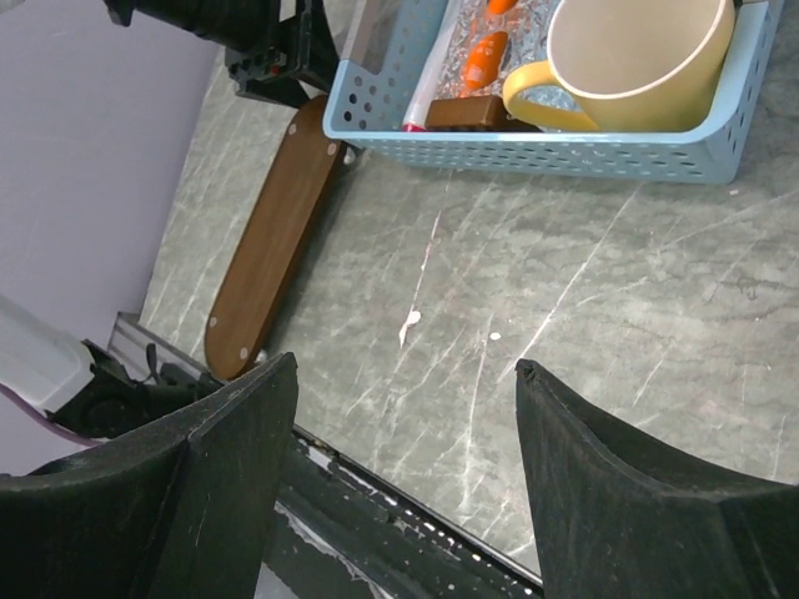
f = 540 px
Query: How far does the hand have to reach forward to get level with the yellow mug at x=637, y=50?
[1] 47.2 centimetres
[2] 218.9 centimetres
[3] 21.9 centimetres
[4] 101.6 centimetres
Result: [3]
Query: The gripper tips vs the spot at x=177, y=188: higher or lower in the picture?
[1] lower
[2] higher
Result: [1]
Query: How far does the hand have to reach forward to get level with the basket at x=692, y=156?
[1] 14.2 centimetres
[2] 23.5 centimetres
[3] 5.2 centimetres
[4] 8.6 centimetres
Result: [1]
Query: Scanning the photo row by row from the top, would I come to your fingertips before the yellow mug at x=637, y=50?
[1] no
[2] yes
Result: [1]
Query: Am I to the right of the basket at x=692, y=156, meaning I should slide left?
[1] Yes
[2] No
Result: [2]
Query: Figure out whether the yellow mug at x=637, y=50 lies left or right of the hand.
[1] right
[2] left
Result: [1]
